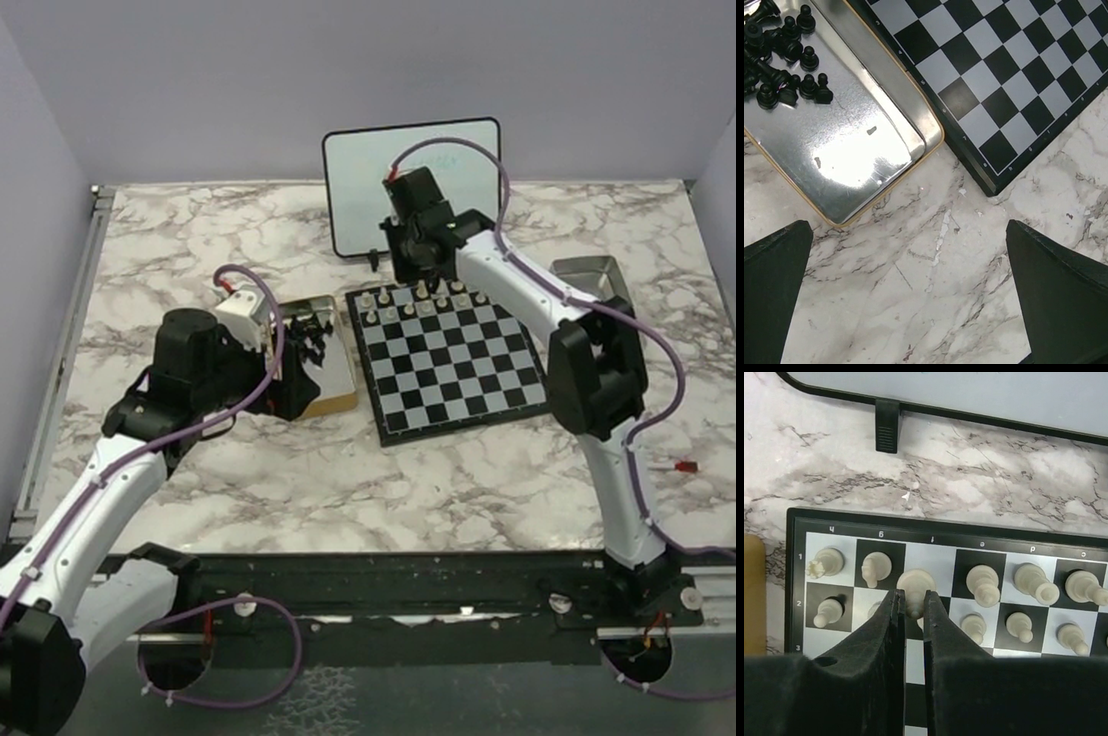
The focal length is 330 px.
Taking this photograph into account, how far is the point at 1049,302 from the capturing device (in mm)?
100

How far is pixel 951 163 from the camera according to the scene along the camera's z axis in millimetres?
319

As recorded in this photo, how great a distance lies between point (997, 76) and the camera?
0.328 metres

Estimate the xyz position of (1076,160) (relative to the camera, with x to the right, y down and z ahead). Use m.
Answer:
(0.170, -0.024, 0.372)

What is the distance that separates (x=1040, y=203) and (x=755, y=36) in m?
0.299

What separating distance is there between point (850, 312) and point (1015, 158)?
20.8 centimetres

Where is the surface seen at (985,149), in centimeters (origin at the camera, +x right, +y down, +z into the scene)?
(5.7, -3.1, 31.4)

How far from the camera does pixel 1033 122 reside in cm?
33.7

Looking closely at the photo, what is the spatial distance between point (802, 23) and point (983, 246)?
257 millimetres

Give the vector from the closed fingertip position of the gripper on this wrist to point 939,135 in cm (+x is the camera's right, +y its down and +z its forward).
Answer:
(2.0, -5.8, 11.8)

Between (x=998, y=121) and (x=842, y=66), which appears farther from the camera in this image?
(x=998, y=121)

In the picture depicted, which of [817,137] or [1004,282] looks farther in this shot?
[1004,282]

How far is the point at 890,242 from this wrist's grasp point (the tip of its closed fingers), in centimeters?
14.7

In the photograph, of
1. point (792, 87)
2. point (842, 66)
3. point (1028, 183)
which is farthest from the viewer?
point (1028, 183)

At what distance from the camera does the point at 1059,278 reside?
9.2cm

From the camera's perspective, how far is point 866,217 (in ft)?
0.936

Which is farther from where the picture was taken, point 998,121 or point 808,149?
point 998,121

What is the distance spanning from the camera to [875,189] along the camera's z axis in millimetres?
287

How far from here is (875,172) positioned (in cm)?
28.9

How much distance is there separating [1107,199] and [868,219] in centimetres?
28.0

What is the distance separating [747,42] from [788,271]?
0.690 ft

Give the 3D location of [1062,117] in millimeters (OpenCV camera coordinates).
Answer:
(146, -69, 351)

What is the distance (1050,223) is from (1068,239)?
29 mm

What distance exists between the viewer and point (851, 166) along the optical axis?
282mm

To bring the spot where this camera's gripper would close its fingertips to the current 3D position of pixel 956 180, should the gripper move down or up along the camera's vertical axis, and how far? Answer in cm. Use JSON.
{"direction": "up", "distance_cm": 2.2}

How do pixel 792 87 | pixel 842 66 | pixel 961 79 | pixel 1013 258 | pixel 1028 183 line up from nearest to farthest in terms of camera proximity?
pixel 1013 258 → pixel 792 87 → pixel 842 66 → pixel 961 79 → pixel 1028 183

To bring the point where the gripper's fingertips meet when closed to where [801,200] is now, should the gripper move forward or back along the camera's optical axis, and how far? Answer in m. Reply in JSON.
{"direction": "forward", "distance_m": 0.119}
